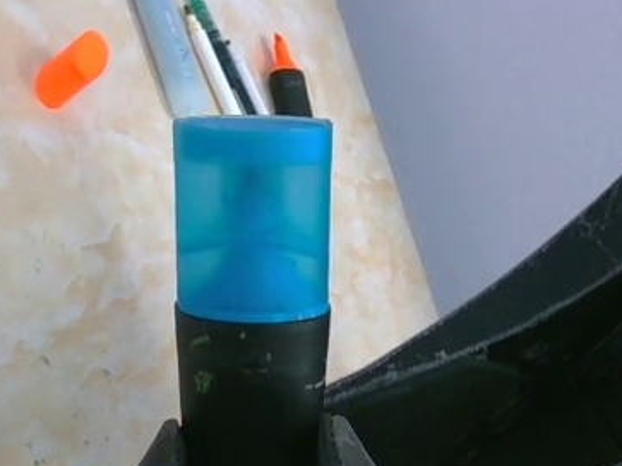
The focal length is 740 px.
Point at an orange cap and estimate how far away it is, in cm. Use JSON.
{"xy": [69, 72], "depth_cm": 31.9}
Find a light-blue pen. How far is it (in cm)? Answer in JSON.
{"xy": [160, 12], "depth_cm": 38.5}
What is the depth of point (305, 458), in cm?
13.7
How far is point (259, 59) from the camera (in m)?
0.466
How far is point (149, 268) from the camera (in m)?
0.355
